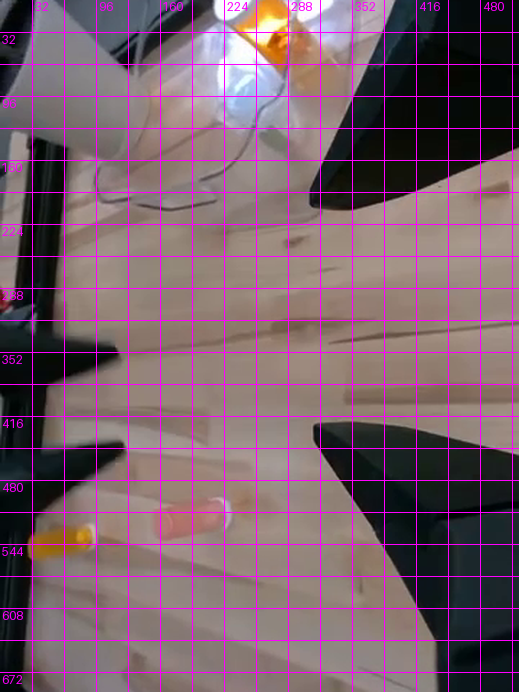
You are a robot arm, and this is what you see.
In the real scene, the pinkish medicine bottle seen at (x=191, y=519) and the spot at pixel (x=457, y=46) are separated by 34 cm, point to point.
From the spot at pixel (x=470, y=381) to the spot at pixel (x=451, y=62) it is 24 cm.
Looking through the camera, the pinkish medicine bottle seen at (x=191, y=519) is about 35 cm away.
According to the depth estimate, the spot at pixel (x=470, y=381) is 28 cm from the camera.
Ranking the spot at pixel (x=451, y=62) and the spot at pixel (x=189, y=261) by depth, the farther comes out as the spot at pixel (x=189, y=261).
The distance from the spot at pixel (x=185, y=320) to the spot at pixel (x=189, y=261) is 6 cm.
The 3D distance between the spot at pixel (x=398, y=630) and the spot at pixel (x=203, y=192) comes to 38 cm.
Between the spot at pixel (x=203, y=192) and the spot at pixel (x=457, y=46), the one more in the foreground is the spot at pixel (x=457, y=46).
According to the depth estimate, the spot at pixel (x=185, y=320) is 44 cm from the camera.
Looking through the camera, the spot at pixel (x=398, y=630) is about 28 cm away.
